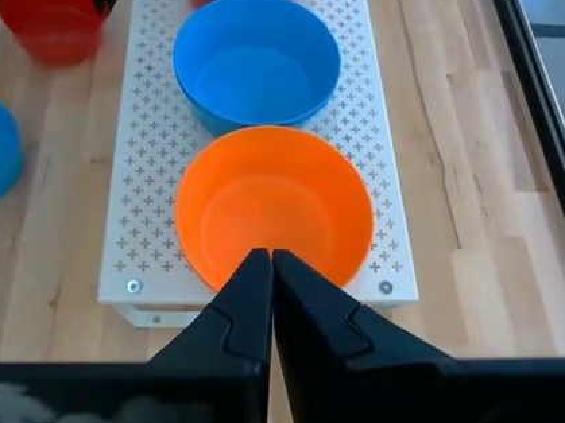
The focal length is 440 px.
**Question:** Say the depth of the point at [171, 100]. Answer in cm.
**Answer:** around 34.4 centimeters

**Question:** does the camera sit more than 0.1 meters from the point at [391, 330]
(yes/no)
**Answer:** no

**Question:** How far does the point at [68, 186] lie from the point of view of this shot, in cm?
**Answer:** around 44.2 centimeters

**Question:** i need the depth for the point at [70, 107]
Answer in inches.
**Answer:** around 18.8 inches

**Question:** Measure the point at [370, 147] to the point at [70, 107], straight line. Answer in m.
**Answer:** around 0.341 meters

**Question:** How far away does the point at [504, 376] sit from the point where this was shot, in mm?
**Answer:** around 37 millimeters

